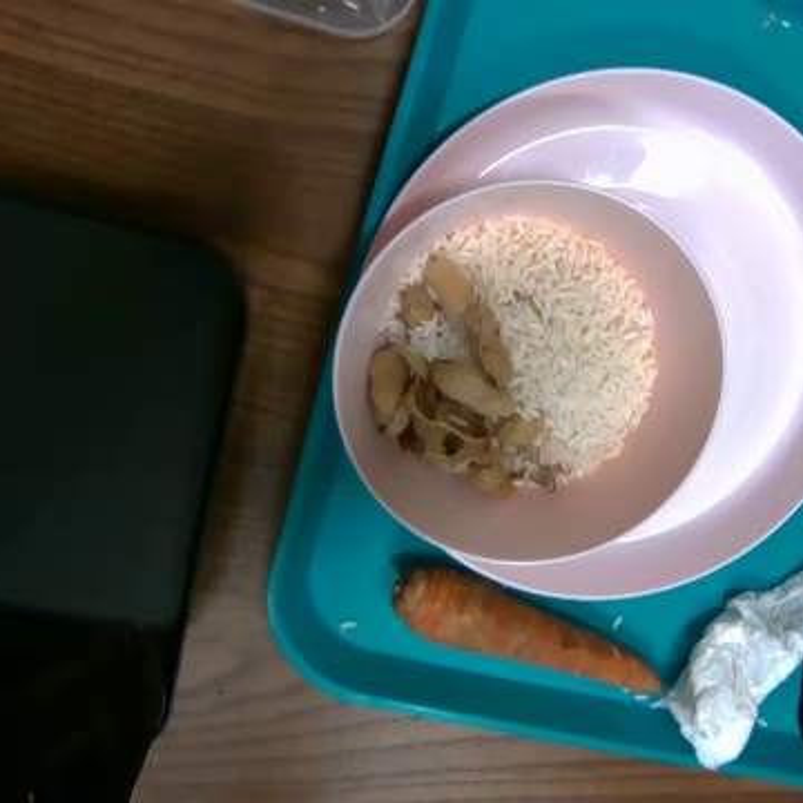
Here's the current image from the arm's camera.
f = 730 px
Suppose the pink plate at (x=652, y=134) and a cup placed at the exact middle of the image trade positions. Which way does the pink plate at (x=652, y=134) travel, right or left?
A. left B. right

A. left

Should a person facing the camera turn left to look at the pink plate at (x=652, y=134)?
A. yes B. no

A. yes

